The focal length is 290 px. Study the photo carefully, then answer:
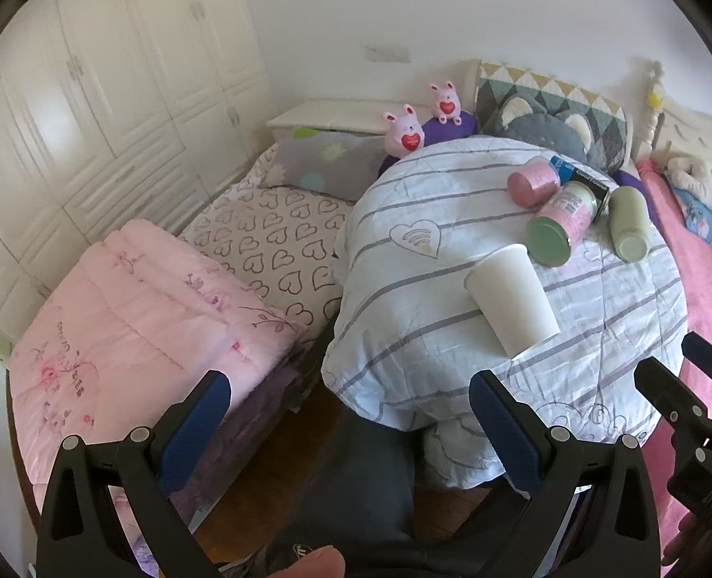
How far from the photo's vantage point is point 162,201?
137.9 centimetres

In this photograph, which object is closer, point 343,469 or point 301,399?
point 343,469

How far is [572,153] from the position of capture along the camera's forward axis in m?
0.708

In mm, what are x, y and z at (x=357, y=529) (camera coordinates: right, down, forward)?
(4, 317, 285)

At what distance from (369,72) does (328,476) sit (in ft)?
5.619

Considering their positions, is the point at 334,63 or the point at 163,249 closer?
the point at 163,249

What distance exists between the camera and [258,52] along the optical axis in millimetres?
1395

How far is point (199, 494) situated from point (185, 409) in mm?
833

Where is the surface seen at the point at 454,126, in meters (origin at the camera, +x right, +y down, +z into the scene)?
(0.350, -0.571, 0.865)

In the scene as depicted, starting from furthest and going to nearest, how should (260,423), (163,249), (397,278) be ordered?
(163,249), (260,423), (397,278)

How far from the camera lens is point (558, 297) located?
0.872 ft

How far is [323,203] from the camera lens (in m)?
1.120

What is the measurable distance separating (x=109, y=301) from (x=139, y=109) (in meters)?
1.168

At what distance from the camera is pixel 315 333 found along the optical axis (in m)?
0.799

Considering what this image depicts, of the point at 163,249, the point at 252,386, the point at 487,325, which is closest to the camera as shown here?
the point at 487,325

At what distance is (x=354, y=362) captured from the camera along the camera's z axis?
0.346 metres

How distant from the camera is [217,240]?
1092mm

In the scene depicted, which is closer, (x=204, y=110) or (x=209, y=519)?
(x=209, y=519)

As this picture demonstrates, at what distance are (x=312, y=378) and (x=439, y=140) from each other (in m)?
0.877

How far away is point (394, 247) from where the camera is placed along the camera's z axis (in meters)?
0.336

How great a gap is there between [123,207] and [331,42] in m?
1.484

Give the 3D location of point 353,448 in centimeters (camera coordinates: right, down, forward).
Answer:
(-0.2, 22.4, 36.3)
